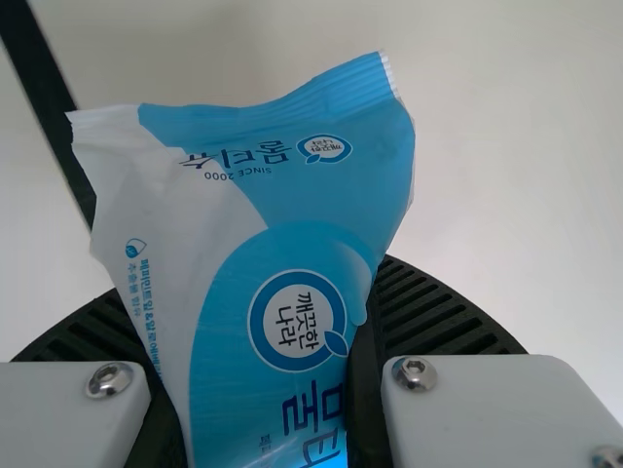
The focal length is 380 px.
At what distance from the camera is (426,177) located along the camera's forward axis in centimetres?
19.6

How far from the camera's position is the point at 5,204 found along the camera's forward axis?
0.606 ft

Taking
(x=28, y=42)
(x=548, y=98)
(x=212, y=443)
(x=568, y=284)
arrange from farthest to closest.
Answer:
1. (x=568, y=284)
2. (x=548, y=98)
3. (x=28, y=42)
4. (x=212, y=443)

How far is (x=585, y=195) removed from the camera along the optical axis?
0.668ft

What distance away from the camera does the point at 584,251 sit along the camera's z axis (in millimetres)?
210

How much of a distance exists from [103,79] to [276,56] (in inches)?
3.21

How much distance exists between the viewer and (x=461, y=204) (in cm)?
20.0

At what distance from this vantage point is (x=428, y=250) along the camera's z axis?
0.668ft

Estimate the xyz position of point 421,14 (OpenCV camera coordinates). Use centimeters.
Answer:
(5.2, -10.4, 18.0)

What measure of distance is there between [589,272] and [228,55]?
225mm

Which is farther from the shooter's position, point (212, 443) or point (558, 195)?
point (558, 195)

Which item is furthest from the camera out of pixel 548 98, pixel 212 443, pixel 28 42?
pixel 548 98

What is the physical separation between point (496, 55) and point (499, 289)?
4.80 inches

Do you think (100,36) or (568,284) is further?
(568,284)

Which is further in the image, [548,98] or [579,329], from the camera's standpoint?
[579,329]

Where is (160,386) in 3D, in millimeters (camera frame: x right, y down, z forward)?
(-27, 28, 69)

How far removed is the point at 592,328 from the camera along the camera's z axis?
220 millimetres

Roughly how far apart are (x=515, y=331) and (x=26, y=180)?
0.269 meters

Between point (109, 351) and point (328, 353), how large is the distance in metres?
0.043

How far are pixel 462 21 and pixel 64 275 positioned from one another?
0.234 meters

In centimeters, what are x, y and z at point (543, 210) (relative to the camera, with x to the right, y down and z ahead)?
(12.4, -1.3, 20.4)

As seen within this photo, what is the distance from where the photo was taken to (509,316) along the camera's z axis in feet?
0.705

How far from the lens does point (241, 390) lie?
2.77 inches
